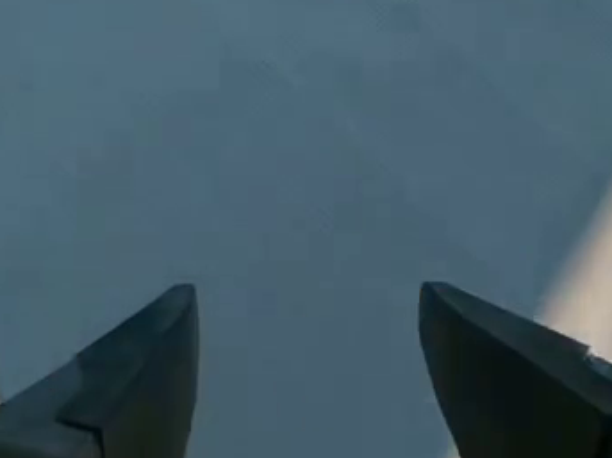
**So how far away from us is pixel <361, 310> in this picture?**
Maybe 0.233 m.

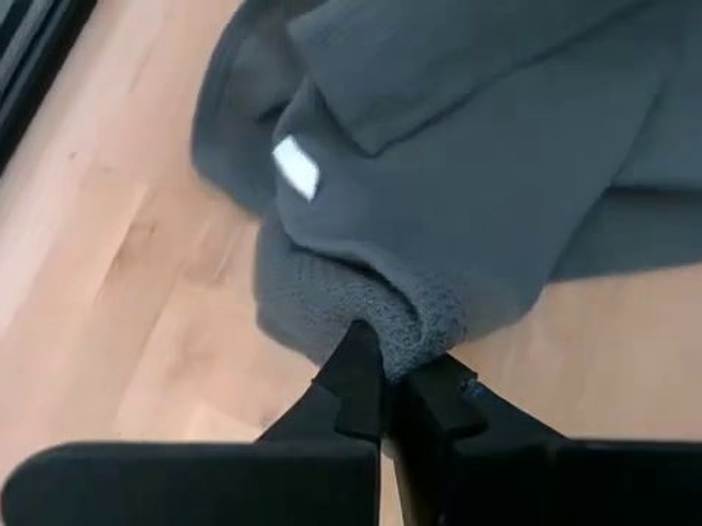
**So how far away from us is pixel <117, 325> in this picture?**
Maybe 0.293 m.

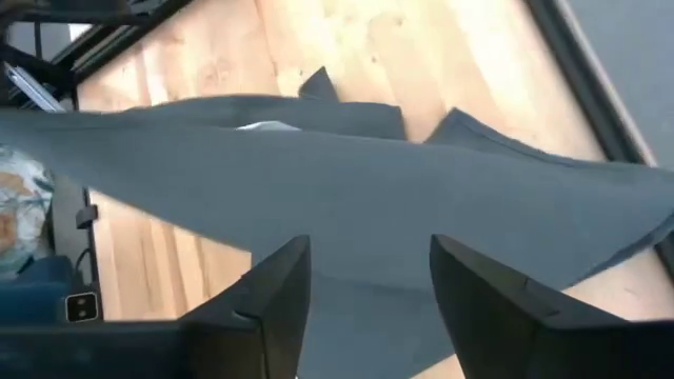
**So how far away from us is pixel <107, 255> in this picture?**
Maybe 0.562 m.

